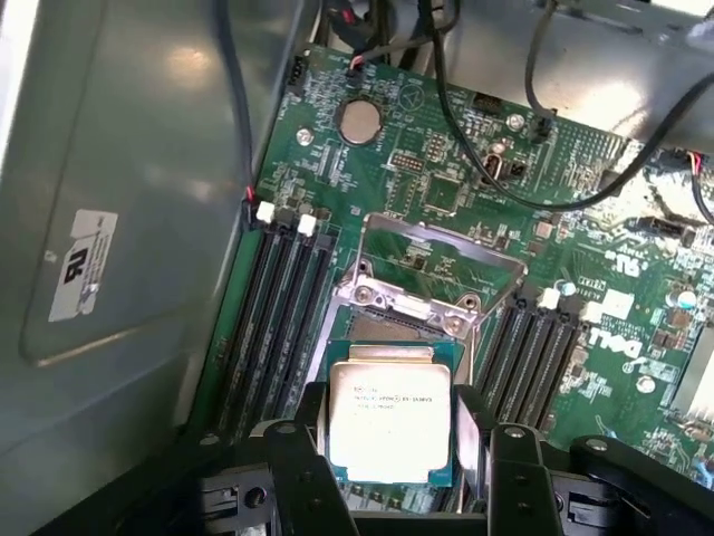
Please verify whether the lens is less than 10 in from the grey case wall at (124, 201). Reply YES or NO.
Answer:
YES.
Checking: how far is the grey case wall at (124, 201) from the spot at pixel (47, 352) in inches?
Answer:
The distance from the grey case wall at (124, 201) to the spot at pixel (47, 352) is 1.8 in.
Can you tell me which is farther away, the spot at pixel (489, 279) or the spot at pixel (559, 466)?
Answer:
Between the spot at pixel (559, 466) and the spot at pixel (489, 279), the one that lies farther from the camera is the spot at pixel (489, 279).
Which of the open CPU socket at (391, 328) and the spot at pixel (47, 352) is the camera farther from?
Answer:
Comparing the open CPU socket at (391, 328) with the spot at pixel (47, 352), the object at greater depth is the open CPU socket at (391, 328).
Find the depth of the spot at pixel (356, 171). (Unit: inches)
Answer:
The camera depth at the spot at pixel (356, 171) is 8.6 in.
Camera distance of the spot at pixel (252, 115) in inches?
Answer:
Relative to the camera, the spot at pixel (252, 115) sits at a depth of 7.7 in.
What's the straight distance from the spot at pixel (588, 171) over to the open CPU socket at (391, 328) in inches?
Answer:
From the spot at pixel (588, 171) to the open CPU socket at (391, 328) it is 4.8 in.
